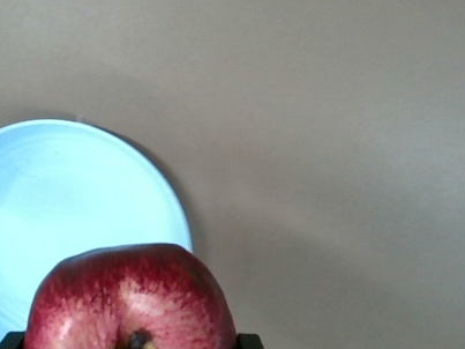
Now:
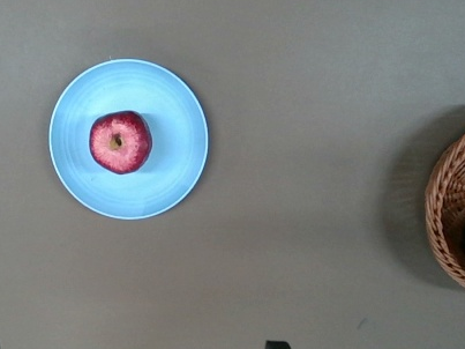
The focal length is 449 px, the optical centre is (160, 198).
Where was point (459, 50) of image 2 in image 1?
out of view
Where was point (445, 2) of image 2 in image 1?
out of view
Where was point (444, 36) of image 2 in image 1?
out of view
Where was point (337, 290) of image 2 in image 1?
out of view
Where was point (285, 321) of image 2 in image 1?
out of view
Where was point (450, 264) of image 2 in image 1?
out of view
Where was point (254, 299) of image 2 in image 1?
out of view
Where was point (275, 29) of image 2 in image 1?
[359, 179]
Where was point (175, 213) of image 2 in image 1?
out of view
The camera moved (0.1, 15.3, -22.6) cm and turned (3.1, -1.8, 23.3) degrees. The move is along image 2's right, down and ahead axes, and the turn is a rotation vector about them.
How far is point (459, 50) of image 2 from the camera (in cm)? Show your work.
Same point in image 1: out of view, so can't triangulate
Depth by eye ≈ 54.7 cm
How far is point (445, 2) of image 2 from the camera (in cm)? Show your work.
Same point in image 1: out of view, so can't triangulate
Depth by eye ≈ 53.6 cm
